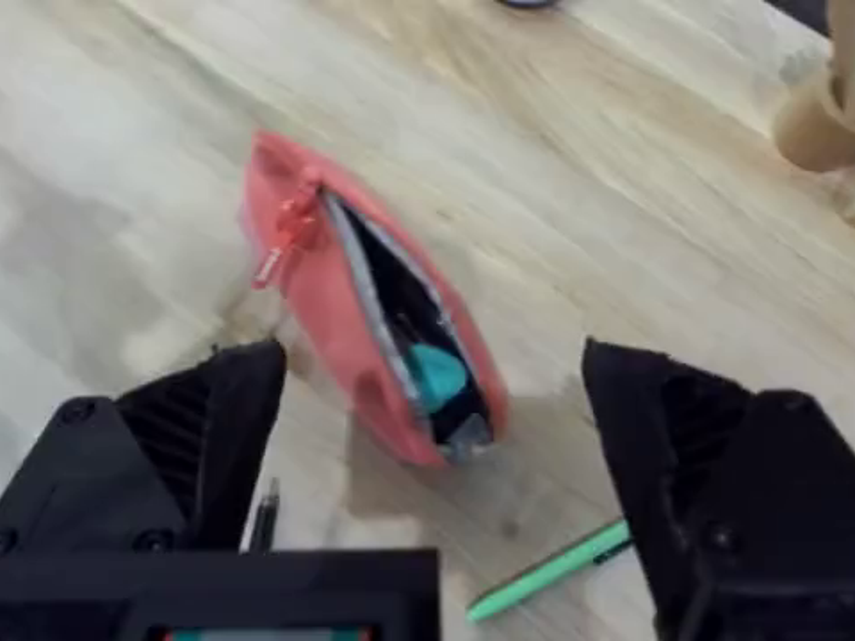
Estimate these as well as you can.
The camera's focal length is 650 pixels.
Q1. Which one is more in the foreground, the bag or the wooden cup?
A1. The bag.

Q2. What is the direct line distance between the wooden cup near (850, 107) and the bag near (369, 321)?
A2. About 31.6 centimeters.

Q3. Actual length of the bag, please.
A3. About 21.9 centimeters.

